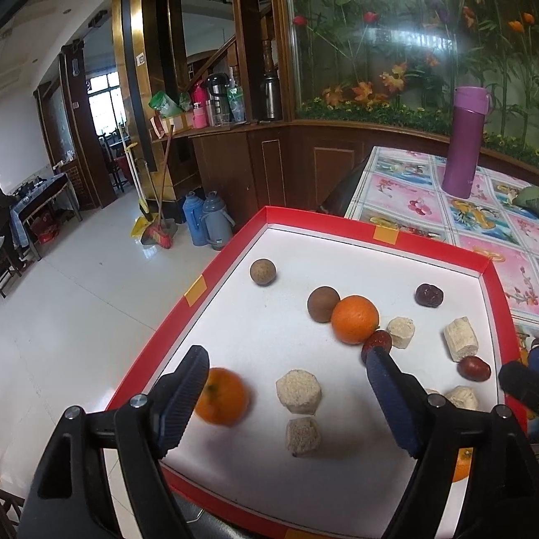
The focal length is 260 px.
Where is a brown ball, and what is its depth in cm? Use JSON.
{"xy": [323, 304], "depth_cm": 18.4}
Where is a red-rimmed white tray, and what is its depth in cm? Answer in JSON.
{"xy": [224, 265], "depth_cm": 22.7}
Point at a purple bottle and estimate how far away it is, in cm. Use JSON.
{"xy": [465, 141], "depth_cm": 32.3}
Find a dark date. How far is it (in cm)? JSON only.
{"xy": [428, 294], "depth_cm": 19.6}
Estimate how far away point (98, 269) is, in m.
1.639
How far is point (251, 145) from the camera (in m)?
1.281
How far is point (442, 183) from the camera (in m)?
0.417
